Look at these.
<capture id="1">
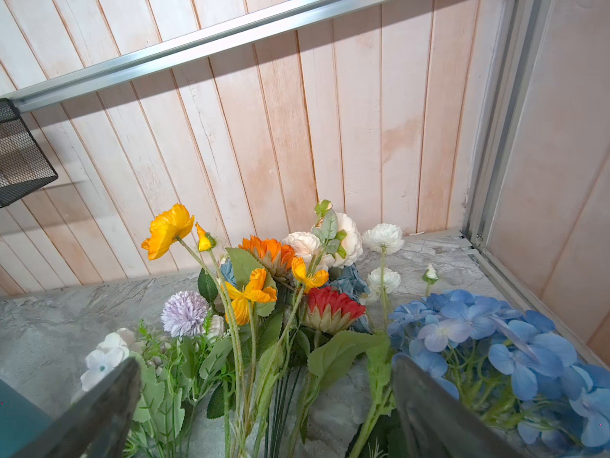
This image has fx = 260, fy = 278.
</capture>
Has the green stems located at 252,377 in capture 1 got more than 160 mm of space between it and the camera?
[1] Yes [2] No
1
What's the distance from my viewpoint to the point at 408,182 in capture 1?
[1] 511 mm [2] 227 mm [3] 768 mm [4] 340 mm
1
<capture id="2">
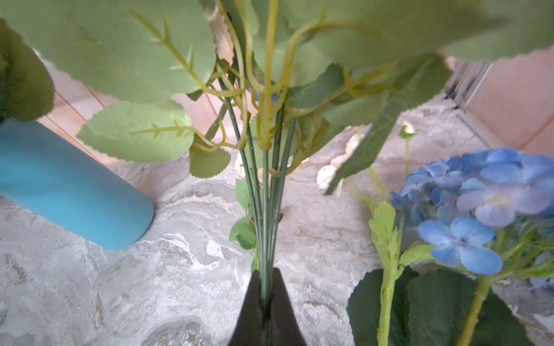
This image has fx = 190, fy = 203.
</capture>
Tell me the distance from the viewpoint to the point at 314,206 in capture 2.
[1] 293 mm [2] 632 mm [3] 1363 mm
1
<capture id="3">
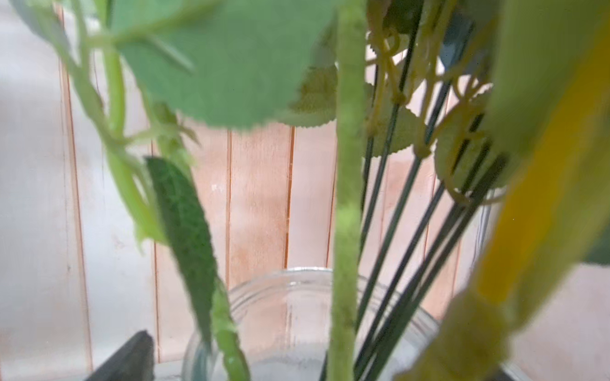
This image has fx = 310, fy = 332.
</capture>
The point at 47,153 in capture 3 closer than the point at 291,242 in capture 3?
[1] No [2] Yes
2
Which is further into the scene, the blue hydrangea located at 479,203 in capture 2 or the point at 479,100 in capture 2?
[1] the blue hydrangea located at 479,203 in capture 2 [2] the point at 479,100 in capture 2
2
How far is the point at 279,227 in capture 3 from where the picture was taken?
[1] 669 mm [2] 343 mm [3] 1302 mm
2
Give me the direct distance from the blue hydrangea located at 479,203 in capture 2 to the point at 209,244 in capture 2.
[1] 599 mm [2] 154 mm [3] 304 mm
3
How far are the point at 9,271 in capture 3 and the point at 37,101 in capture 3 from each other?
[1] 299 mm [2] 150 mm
2
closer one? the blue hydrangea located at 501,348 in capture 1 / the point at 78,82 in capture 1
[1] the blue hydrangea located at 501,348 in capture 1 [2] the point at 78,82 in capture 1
1
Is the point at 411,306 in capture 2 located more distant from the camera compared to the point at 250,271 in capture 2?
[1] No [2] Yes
1
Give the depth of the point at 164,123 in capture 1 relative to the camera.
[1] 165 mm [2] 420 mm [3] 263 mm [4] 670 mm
2
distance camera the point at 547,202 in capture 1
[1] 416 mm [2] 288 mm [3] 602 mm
1
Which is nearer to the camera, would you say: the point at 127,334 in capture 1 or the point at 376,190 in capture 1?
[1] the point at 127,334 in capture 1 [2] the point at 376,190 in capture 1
1
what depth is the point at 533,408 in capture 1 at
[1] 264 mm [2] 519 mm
1
